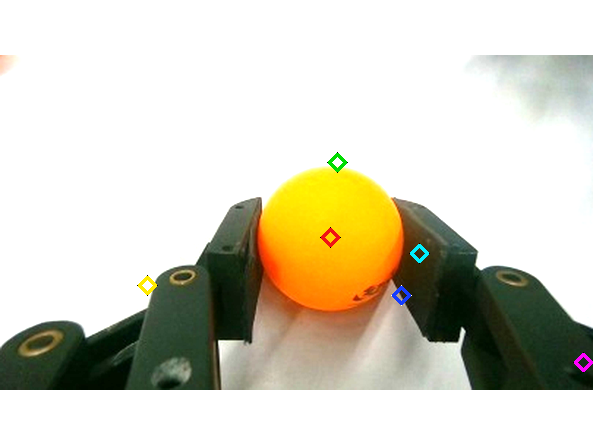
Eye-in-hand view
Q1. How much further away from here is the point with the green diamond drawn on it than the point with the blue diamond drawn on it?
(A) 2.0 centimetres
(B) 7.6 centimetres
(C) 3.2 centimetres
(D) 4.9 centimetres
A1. (C) 3.2 centimetres

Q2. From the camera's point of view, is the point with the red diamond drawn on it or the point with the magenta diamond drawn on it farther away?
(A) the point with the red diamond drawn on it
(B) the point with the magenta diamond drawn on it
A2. (A) the point with the red diamond drawn on it

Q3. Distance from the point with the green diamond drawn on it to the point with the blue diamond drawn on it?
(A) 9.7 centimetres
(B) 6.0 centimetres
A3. (B) 6.0 centimetres

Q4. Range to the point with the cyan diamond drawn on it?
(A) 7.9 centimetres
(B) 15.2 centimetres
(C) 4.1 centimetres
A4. (A) 7.9 centimetres

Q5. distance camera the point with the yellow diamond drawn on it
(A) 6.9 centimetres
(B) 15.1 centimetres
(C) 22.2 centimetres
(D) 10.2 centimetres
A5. (D) 10.2 centimetres

